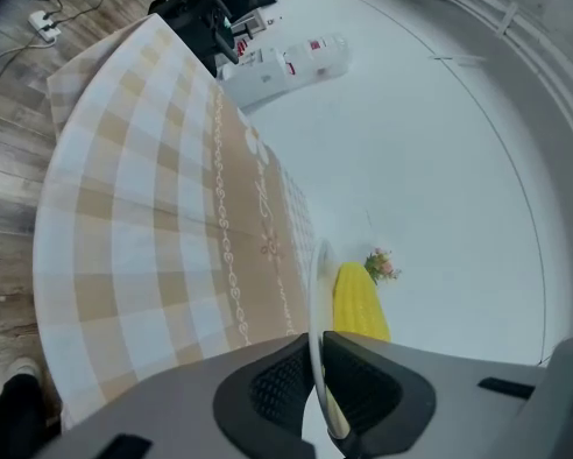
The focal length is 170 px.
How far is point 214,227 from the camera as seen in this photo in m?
0.238

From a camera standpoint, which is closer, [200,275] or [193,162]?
[200,275]

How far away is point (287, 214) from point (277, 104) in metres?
1.104

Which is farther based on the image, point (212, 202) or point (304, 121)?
point (304, 121)

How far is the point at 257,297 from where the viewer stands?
28.2cm

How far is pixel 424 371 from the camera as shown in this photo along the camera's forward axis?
0.143ft

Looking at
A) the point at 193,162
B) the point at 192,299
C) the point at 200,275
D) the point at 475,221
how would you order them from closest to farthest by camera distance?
the point at 192,299 → the point at 200,275 → the point at 193,162 → the point at 475,221

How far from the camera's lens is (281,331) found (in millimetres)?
312

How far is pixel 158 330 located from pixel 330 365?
141mm

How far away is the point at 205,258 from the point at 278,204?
0.338 meters

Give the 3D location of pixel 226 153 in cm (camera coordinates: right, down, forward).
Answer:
(-11.2, -14.0, 31.2)

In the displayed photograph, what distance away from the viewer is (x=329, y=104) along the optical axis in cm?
104.9

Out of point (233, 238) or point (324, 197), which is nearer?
point (233, 238)

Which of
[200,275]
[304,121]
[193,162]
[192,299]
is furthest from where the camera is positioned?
[304,121]

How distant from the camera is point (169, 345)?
124 mm

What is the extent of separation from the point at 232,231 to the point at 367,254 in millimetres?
716

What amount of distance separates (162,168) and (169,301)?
13.8 cm

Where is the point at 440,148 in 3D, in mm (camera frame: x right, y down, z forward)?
(850, -489, 735)

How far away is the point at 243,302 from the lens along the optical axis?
0.805 ft

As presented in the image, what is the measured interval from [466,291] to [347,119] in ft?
3.915

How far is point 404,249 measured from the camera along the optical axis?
0.730 meters

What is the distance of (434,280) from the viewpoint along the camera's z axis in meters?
0.644

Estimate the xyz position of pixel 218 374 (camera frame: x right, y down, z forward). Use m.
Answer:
(-0.031, 0.060, 0.059)
